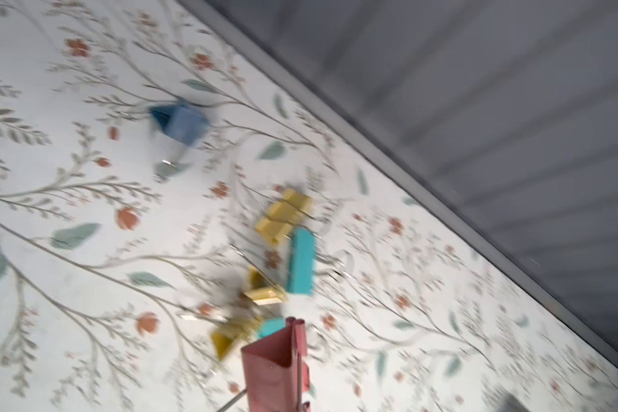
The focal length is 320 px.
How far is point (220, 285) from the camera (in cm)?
26.0
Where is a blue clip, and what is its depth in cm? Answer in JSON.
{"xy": [302, 237], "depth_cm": 26.7}
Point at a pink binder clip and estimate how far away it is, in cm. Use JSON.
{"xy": [276, 376], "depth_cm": 11.7}
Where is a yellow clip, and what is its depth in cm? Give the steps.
Position in the image: (286, 213)
Edges: (262, 237), (304, 194)
Size in pixels = sqrt((304 - 262)^2 + (237 - 194)^2) = 60 px
Actual size: about 5.2 cm
Depth = focal length * actual size / size in pixels = 320 * 5.2 / 60 = 27.7 cm
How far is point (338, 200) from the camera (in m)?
0.321
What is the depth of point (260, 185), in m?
0.289
